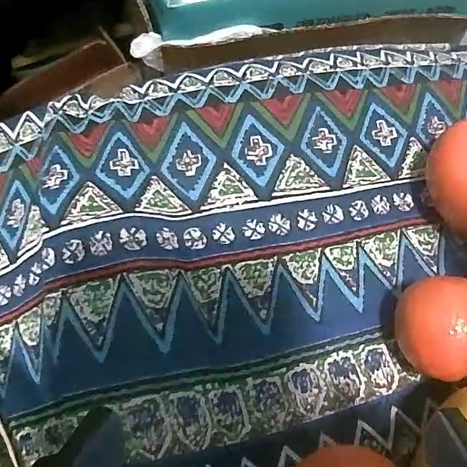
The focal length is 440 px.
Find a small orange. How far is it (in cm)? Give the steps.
Location: (445, 317)
Opposite edges: (445, 275), (445, 381)
Size in pixels = 381 − 275 = 106 px
Physical size ≈ 4.5 cm
Depth = focal length × physical size / size in pixels = 440 × 4.5 / 106 = 18.7 cm
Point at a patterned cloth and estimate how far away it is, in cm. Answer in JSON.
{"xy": [193, 252], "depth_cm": 20.0}
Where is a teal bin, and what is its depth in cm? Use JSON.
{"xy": [301, 6], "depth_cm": 31.8}
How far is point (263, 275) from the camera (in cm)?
20.4
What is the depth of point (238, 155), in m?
0.215
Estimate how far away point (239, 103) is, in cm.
22.0
